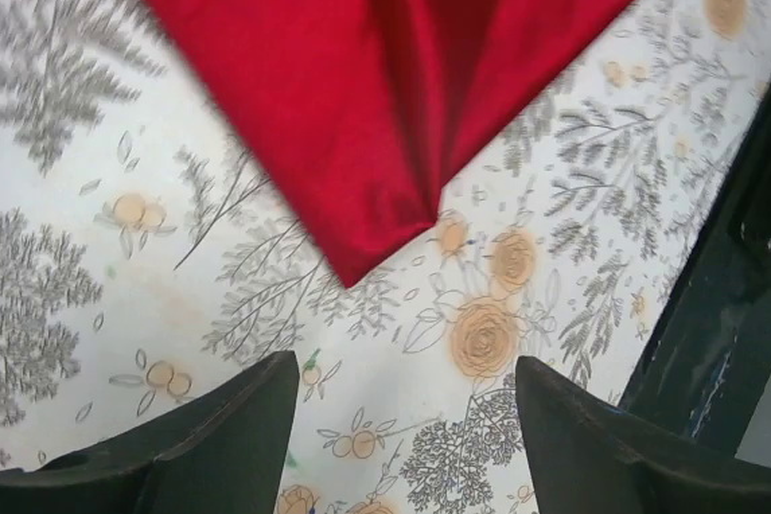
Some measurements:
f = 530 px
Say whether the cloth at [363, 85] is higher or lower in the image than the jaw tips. Higher
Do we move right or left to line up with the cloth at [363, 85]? Left
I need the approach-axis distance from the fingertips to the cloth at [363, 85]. 12.6 cm
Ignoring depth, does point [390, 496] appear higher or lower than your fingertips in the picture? Lower
